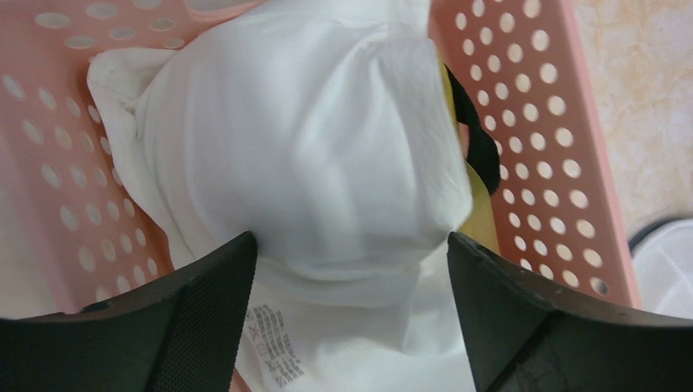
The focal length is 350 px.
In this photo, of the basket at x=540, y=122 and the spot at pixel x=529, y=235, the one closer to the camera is the basket at x=540, y=122.
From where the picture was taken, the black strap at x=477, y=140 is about 17.2 centimetres away.
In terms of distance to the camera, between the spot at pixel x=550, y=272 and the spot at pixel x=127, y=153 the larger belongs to the spot at pixel x=550, y=272.
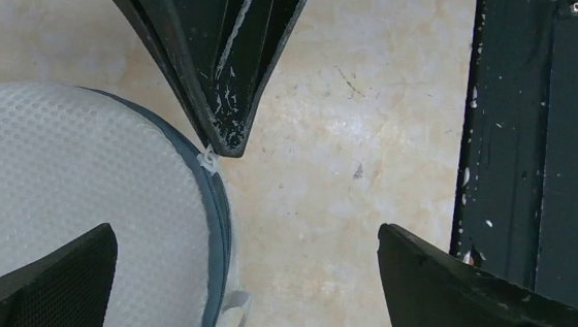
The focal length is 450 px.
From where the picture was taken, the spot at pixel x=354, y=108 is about 34.5 centimetres away.
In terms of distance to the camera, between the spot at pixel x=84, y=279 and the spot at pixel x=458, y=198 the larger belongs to the spot at pixel x=458, y=198.
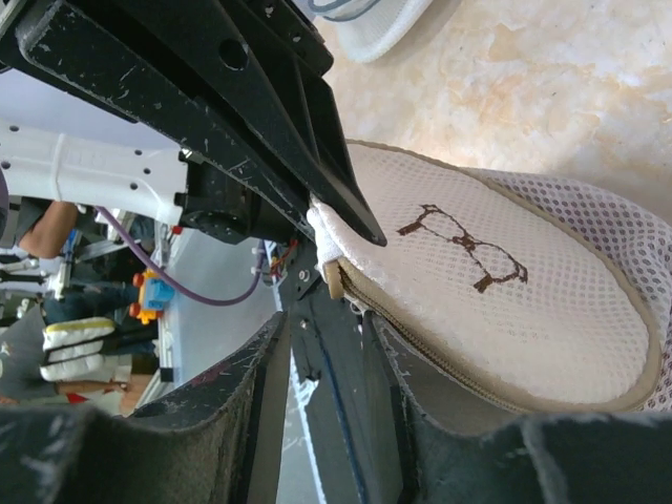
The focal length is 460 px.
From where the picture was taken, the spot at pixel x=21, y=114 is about 65.1 centimetres away.
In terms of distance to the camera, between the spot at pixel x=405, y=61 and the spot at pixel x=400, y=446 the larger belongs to the spot at pixel x=405, y=61.
